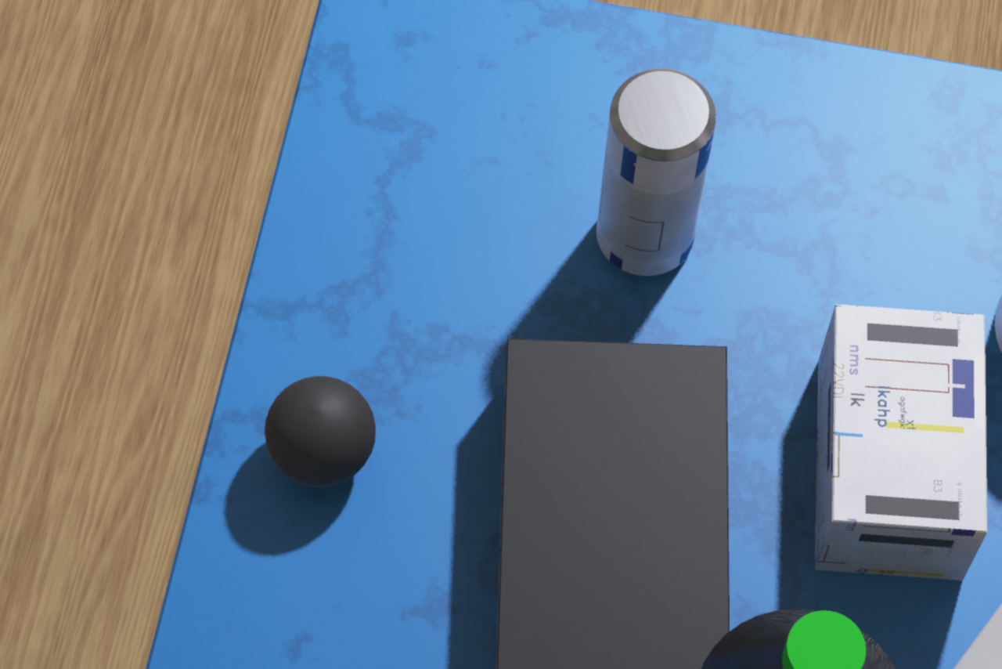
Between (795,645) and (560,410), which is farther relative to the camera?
(560,410)

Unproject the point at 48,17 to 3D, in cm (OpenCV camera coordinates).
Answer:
(-42.4, -29.7, 246.4)

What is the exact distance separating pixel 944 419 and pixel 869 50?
26.6 centimetres

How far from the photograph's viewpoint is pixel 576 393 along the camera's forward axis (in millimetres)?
1324

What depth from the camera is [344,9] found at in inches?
58.42

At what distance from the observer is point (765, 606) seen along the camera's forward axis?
1334mm

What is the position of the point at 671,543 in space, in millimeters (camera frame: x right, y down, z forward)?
(84, 102, 1290)

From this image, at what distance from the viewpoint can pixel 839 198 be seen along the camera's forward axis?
1.437 m

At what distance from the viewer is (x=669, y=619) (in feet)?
4.175

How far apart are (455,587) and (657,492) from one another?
0.117 metres

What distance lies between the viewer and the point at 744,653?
105.0 centimetres

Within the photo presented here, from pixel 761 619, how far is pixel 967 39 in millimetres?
1490

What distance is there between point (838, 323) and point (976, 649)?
17.8 centimetres

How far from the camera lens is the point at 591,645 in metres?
1.266

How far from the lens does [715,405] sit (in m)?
1.323

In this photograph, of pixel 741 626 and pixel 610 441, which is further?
pixel 610 441

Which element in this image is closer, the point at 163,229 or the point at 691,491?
the point at 691,491

